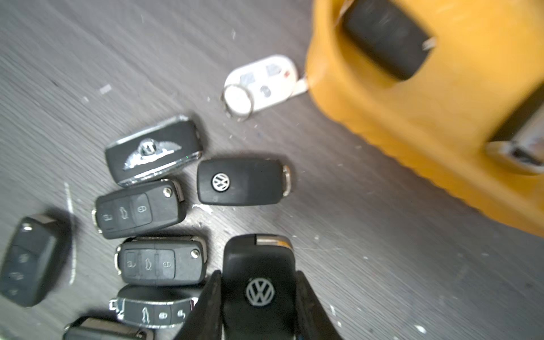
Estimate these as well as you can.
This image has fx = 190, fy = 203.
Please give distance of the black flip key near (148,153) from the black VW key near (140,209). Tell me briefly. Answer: ~3.8 cm
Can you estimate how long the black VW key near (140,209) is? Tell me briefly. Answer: Best guess, 6.9 cm.
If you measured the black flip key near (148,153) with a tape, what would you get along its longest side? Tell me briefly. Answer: 6.8 cm, roughly.
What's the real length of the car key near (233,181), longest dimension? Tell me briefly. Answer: It measures roughly 7.0 cm.
